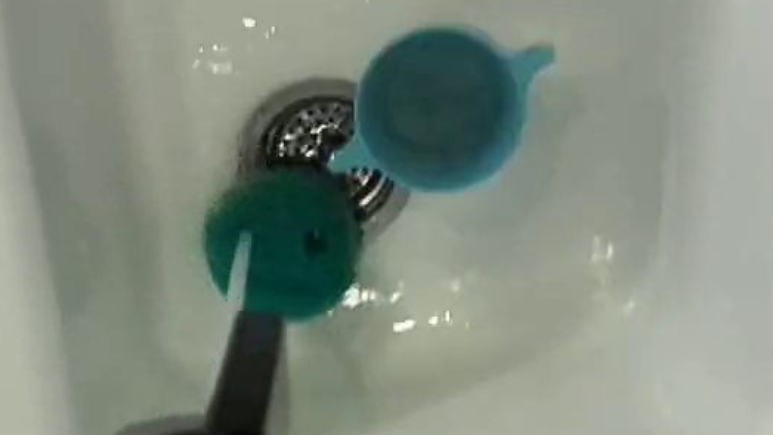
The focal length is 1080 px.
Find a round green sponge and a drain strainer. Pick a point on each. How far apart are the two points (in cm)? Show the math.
Round green sponge: pixel (287, 206), depth ≈ 67.5 cm
Drain strainer: pixel (300, 125), depth ≈ 68.8 cm
Difference across the image ≈ 5.2 cm
Depth difference = 68.8 − 67.5 = 1.3 cm
Total distance = √(difference across the image² + depth difference²) = √(5.2² + 1.3²) = 5.4 cm
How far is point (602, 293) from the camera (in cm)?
70.8
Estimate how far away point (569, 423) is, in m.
0.624
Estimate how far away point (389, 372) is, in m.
0.719
